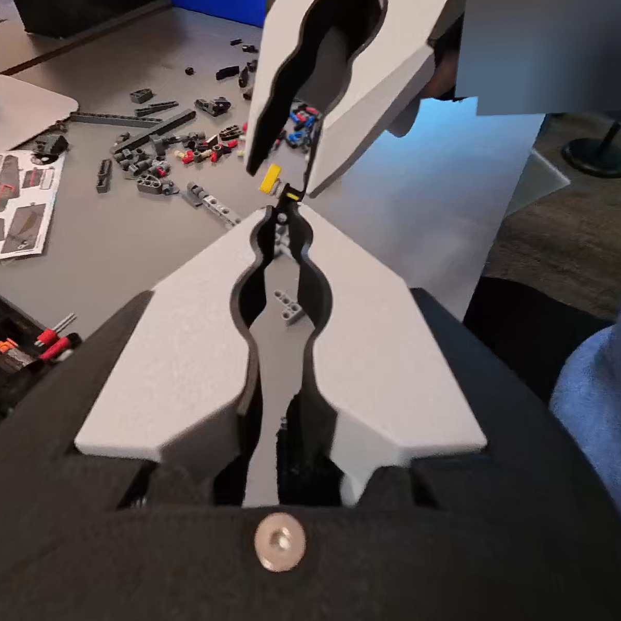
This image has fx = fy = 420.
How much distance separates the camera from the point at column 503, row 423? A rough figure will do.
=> 7cm.
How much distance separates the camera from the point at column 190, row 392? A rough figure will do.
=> 7cm.
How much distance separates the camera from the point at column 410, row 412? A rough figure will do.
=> 7cm.
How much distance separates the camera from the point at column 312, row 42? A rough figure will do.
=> 15cm.
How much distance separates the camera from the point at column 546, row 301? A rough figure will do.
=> 42cm.
